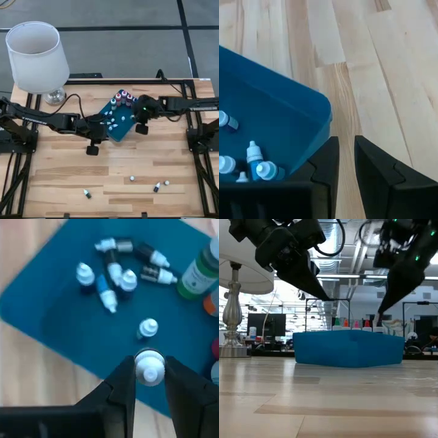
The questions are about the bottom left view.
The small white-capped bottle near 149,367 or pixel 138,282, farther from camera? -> pixel 138,282
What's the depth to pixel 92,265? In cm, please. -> 25.9cm
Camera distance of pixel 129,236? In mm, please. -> 259mm
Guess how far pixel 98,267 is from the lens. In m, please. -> 0.259m
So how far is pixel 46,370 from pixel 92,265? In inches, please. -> 5.5in
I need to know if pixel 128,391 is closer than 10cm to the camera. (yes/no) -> yes
